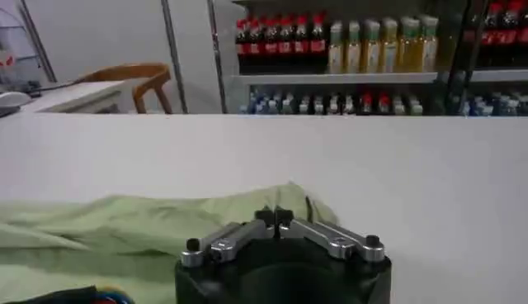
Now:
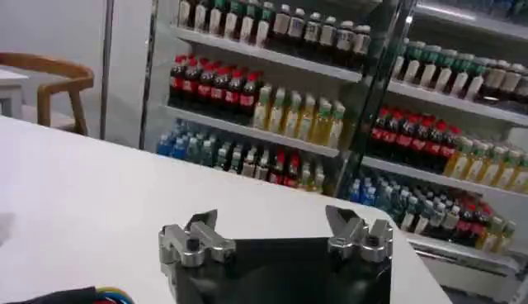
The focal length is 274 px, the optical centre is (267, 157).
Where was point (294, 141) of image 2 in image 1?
[380, 76]
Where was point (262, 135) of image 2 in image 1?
[343, 79]
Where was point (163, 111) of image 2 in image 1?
[237, 82]
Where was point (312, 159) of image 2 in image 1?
[402, 92]
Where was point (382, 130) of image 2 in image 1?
[495, 32]
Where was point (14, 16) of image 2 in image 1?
[96, 37]
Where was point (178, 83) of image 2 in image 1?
[245, 49]
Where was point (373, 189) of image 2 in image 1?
[489, 108]
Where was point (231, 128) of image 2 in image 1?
[308, 80]
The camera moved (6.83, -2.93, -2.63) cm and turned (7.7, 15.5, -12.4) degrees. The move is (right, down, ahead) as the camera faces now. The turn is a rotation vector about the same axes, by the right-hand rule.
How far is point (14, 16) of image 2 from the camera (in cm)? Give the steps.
In image 1: (96, 37)
Lens distortion: small
Without the rotation = (96, 37) rotated by (-7.7, -15.5, 12.4) degrees = (21, 10)
Shift in x = 21 − 14 = 7 px, too small to triangulate
Estimated depth ≈ 181.8 cm
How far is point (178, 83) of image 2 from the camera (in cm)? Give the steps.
In image 1: (245, 49)
Lens distortion: small
Without the rotation = (245, 49) rotated by (-7.7, -15.5, 12.4) degrees = (191, 75)
Shift in x = 191 − 178 = 13 px
Pixels from centre = 191 − 267 = -76 px
Depth = (focal length × move right − pixels from centre × move ahead) / shift = (274 × 6.83 − (-76) × (-2.63)) / 13 = (1871.42 − 199.88) / 13 = 1671.54 / 13 = 128.6 cm
